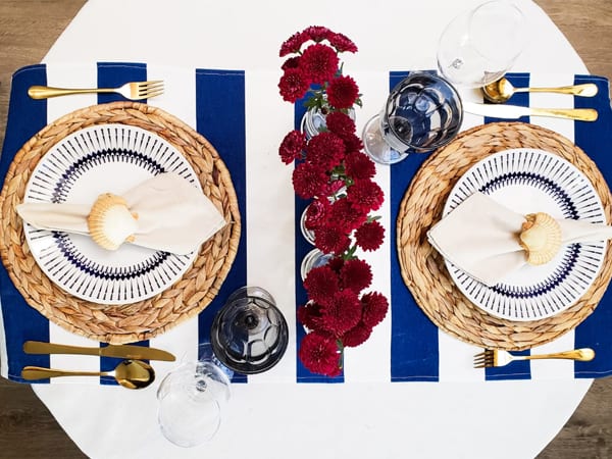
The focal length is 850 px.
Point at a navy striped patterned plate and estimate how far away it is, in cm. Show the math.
Pixel: (84, 184)
Edge pixels: (102, 124), (104, 302)
Span in pixels = √((104 − 102)² + (302 − 124)²) = 178 px
Physical span ≈ 26.2 cm
Distance = focal length × physical span ÷ span in pixels = 850 × 26.2 ÷ 178 = 125.1 cm
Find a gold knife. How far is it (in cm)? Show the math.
Pixel: (99, 351)
Edge pixels: (23, 347), (174, 357)
Span in pixels = √((174 − 23)² + (357 − 347)²) = 151 px
Physical span ≈ 23.0 cm
Distance = focal length × physical span ÷ span in pixels = 850 × 23.0 ÷ 151 = 129.5 cm
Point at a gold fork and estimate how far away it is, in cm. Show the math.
Pixel: (122, 90)
Edge pixels: (28, 92), (162, 89)
Span in pixels = √((162 − 28)² + (92 − 89)²) = 134 px
Physical span ≈ 20.5 cm
Distance = focal length × physical span ÷ span in pixels = 850 × 20.5 ÷ 134 = 130.0 cm
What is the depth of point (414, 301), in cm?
131.0
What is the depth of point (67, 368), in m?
1.291
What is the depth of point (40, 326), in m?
1.286
